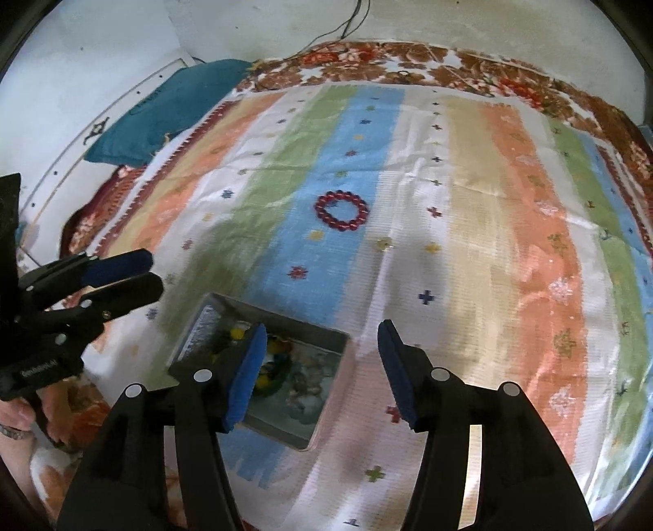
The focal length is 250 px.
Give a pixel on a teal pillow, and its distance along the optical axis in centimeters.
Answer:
(163, 106), 57.8 centimeters

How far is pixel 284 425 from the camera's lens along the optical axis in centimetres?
20.0

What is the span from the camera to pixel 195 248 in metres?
0.338

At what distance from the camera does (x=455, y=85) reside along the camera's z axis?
0.492 m

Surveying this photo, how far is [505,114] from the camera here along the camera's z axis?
403mm

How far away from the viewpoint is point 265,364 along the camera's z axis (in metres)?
0.230

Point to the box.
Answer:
[327, 347]

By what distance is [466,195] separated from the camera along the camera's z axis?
294 mm

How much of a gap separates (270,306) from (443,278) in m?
0.190

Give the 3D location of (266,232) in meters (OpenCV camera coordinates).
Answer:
(-0.081, -0.047, 0.332)

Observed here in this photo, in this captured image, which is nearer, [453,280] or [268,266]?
[453,280]

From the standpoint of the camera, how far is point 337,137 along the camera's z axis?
42.4 centimetres

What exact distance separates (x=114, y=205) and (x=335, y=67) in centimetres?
81.0

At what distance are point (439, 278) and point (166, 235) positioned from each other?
0.425m

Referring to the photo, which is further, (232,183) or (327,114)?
(327,114)

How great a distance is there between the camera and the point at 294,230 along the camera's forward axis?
0.324 metres

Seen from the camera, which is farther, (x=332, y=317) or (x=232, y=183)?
(x=232, y=183)

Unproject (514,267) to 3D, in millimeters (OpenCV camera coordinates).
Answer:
(221, 0, 235)

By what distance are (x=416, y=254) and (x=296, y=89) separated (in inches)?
25.72
